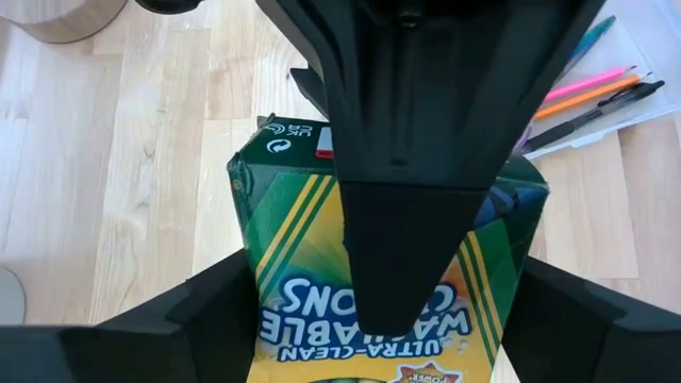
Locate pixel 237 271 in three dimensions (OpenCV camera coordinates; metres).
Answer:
(-0.025, 0.018, 0.081)

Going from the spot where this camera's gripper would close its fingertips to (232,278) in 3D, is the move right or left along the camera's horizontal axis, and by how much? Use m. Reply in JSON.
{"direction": "left", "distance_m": 0.035}

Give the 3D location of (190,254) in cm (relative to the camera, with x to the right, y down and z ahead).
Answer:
(-13.7, 5.4, 30.9)

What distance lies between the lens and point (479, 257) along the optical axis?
0.255ft

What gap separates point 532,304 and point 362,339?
0.041 metres

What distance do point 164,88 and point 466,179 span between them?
14.33 inches

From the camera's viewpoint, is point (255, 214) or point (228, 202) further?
point (228, 202)

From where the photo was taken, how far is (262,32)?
0.347 metres

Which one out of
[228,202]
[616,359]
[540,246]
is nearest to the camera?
[616,359]

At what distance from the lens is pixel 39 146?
0.345 m

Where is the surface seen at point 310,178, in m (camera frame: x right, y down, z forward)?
(-0.007, -0.003, 0.071)

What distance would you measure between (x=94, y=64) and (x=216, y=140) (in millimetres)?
168

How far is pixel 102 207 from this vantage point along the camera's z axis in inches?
12.83

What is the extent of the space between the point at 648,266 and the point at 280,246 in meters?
0.328

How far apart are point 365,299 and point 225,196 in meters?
0.270

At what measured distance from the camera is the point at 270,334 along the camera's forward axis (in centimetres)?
8.4

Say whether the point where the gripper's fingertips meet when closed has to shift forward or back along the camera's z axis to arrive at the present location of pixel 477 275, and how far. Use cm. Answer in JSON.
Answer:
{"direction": "back", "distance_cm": 3.0}

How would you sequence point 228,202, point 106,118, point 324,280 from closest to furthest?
1. point 324,280
2. point 228,202
3. point 106,118

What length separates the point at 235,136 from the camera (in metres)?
0.327

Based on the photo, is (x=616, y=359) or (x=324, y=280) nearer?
(x=616, y=359)

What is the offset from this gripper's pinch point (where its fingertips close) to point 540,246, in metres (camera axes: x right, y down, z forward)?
(0.153, 0.024, 0.174)

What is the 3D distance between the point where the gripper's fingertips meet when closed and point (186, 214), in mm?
259

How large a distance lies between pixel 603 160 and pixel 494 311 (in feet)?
0.934

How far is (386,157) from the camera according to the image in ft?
0.199

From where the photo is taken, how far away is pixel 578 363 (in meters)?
0.065

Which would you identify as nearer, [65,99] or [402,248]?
[402,248]

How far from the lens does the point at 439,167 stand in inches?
2.39
